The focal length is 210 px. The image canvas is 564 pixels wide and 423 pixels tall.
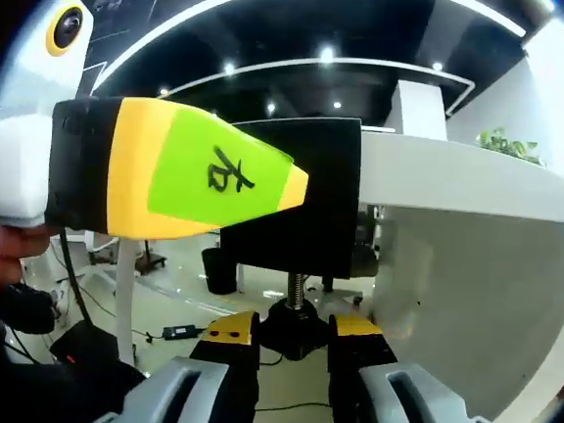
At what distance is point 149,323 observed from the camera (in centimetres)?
84.9

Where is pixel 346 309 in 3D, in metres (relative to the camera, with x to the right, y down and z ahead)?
(0.371, 0.582, 1.078)

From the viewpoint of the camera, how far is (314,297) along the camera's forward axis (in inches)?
47.30

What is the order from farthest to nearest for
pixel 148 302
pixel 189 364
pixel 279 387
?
pixel 148 302 → pixel 279 387 → pixel 189 364

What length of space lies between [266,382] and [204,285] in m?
0.998

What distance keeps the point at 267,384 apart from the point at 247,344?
2.647 ft

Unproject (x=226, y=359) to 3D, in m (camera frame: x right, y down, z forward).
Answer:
(-0.022, 0.055, 0.061)

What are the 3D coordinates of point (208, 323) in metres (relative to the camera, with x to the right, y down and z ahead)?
(-0.420, 0.616, 0.973)

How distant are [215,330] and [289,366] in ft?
2.851

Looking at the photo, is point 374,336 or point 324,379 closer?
point 374,336

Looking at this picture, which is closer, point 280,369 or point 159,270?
point 280,369

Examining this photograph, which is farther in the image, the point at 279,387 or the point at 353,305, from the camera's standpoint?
the point at 353,305

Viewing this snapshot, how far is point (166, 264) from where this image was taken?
1717 millimetres

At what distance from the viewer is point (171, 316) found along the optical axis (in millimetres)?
970

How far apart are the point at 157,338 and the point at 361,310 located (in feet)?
3.844

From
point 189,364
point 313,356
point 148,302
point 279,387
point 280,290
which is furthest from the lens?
point 280,290

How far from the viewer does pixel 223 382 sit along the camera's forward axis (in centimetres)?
4.8

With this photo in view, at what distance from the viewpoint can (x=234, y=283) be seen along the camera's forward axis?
1412 mm

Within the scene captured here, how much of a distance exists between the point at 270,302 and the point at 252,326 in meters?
1.303

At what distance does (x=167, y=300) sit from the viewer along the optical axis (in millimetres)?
1145

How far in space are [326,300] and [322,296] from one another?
0.046m

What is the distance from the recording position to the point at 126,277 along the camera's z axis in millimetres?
475

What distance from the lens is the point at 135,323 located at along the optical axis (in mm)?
807
